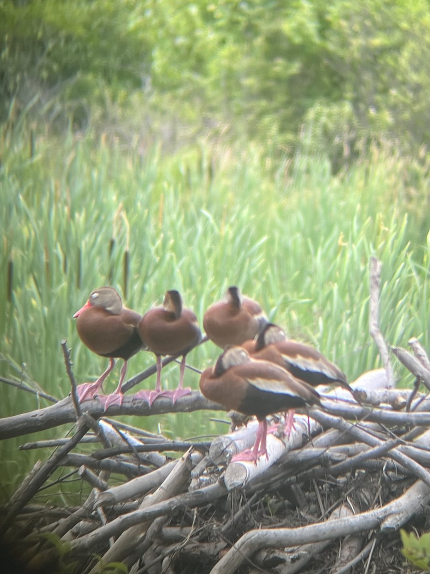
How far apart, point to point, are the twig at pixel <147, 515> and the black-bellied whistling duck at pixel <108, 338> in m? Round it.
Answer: 0.4 metres
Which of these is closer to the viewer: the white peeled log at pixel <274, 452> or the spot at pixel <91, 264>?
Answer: the white peeled log at pixel <274, 452>
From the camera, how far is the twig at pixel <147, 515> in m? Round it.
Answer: 2.3 metres
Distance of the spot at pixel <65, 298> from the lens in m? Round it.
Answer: 3.4 metres
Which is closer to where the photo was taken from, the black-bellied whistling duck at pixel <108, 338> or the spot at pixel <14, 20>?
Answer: the black-bellied whistling duck at pixel <108, 338>
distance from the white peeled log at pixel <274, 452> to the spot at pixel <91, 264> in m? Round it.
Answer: 1.3 metres
